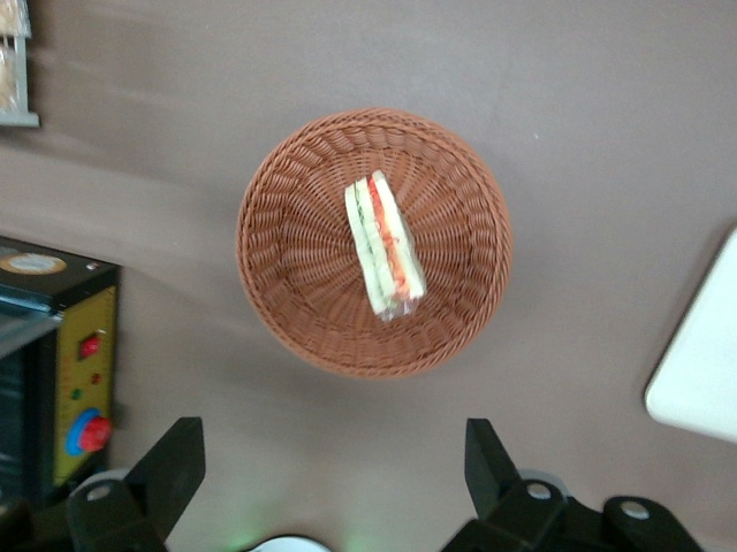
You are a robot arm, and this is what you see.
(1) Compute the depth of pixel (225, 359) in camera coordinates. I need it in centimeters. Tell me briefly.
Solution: Along the camera's viewing axis, pixel (225, 359) is 58.5 cm out.
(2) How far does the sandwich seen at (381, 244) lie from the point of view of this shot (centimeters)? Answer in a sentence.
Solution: The z-distance from the camera to the sandwich seen at (381, 244) is 43.0 cm.
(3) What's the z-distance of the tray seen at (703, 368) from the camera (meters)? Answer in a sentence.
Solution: The camera sees the tray seen at (703, 368) at a depth of 0.545 m.
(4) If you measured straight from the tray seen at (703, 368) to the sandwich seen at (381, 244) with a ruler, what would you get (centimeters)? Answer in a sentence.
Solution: The estimated distance from the sandwich seen at (381, 244) to the tray seen at (703, 368) is 43.7 cm.
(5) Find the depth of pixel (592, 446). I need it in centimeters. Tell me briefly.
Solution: Pixel (592, 446) is at a depth of 59.1 cm.
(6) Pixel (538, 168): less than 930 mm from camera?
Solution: Yes
